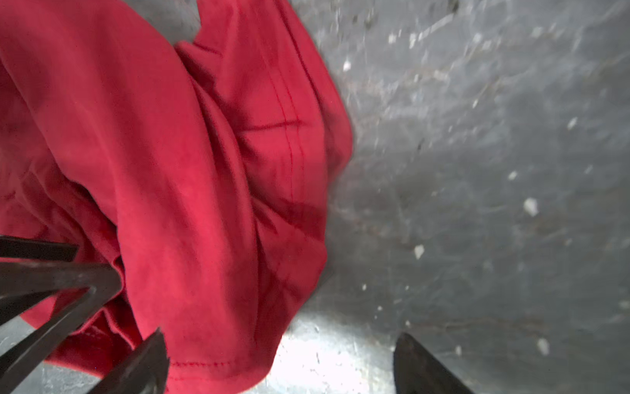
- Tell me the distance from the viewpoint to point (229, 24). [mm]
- Approximately 146 mm
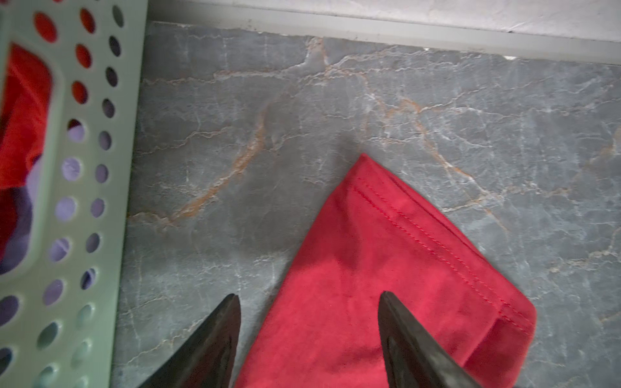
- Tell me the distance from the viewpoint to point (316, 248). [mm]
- Approximately 131 mm
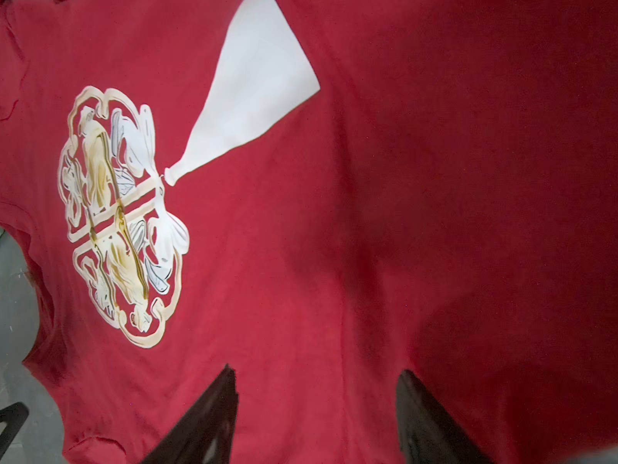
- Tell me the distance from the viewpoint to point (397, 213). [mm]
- Approximately 103 mm
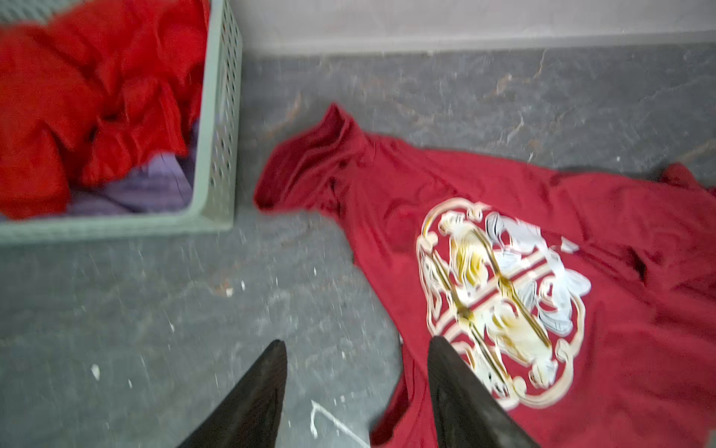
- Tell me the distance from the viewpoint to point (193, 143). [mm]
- Approximately 271 mm
